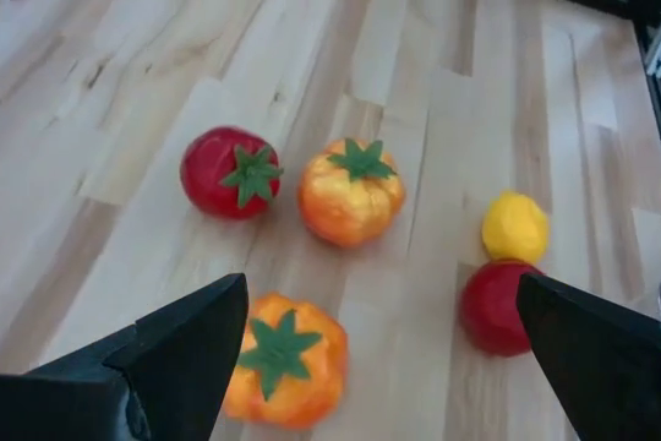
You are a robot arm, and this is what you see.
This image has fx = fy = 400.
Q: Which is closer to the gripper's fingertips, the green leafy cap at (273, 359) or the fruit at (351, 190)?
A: green leafy cap
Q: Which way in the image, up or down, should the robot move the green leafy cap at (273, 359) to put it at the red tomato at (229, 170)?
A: up
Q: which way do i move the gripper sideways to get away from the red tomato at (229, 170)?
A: right
